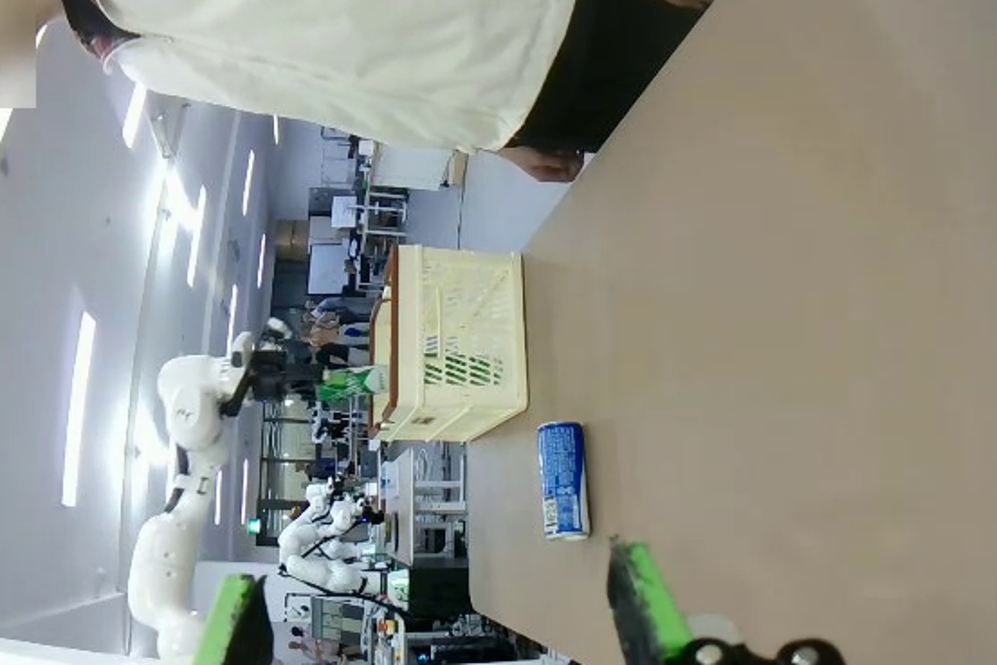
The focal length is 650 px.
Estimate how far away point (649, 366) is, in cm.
61.2
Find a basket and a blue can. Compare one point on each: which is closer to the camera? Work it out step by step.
Basket: at (448, 328), depth ≈ 95.1 cm
Blue can: at (559, 440), depth ≈ 74.0 cm
Depths: 74.0 < 95.1
Closer to the camera: blue can
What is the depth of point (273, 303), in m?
4.859
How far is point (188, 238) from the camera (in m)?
4.252
